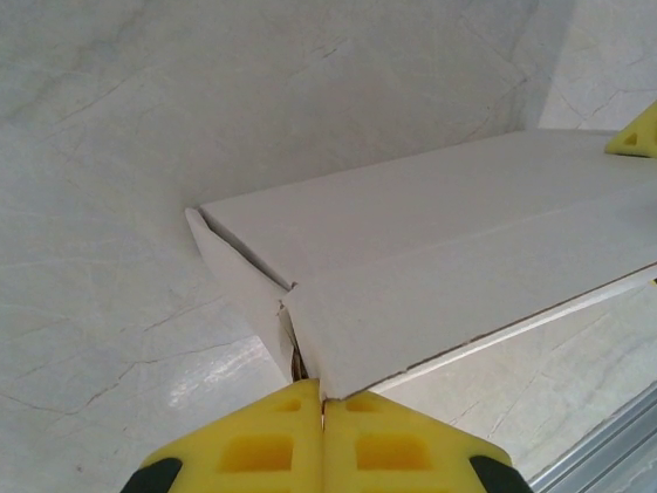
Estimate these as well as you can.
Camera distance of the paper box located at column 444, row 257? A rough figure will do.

roughly 115 mm

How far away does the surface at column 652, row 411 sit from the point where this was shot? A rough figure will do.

roughly 396 mm

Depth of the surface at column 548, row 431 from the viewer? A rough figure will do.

roughly 346 mm

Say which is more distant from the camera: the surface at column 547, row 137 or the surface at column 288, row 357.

the surface at column 547, row 137

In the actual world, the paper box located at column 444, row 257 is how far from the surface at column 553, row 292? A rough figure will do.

roughly 26 mm

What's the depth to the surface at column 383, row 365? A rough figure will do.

roughly 84 mm

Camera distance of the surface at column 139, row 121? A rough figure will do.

roughly 192 mm

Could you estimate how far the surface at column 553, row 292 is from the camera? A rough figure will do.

roughly 99 mm

